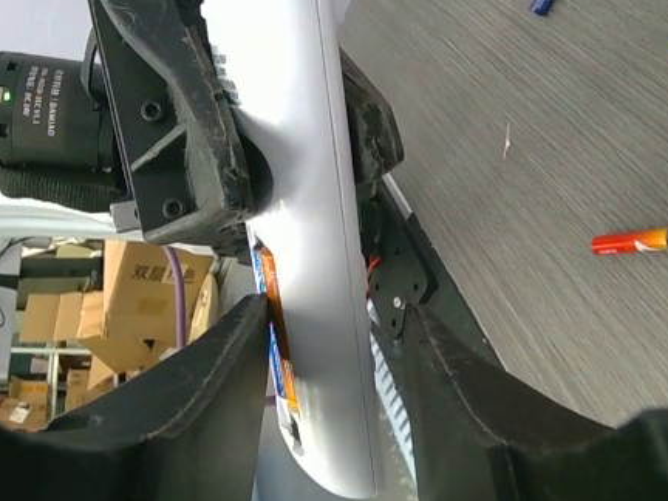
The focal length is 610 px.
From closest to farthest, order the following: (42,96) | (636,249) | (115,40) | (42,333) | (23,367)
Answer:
(115,40) < (42,96) < (636,249) < (42,333) < (23,367)

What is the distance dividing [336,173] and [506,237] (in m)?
0.286

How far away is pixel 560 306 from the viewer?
33.8 cm

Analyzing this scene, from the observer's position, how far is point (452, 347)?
0.353ft

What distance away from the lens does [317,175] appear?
0.119 meters

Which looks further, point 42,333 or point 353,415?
point 42,333

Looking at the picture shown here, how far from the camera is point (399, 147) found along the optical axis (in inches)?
4.71

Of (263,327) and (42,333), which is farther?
(42,333)

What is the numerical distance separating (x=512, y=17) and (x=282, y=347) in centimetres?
33.7

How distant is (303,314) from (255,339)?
0.014 metres

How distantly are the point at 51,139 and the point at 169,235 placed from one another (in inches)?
4.54

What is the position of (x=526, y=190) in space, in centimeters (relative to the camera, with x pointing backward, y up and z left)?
(-36.9, 3.7, -11.9)

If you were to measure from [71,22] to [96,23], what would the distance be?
50.8 centimetres

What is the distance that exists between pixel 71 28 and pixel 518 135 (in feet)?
1.579

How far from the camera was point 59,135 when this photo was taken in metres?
0.246

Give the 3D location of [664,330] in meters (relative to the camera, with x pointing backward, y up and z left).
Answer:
(-0.280, -0.037, -0.155)

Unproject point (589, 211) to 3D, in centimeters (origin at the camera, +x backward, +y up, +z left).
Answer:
(-32.5, 2.1, -13.9)

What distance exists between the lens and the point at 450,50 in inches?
17.94

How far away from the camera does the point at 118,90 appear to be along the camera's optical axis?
7.00 inches

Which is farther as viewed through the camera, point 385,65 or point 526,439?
point 385,65

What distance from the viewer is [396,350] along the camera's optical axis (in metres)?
0.478

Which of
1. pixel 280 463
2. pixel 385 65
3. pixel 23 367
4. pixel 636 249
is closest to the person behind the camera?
pixel 636 249

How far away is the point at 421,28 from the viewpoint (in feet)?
1.624
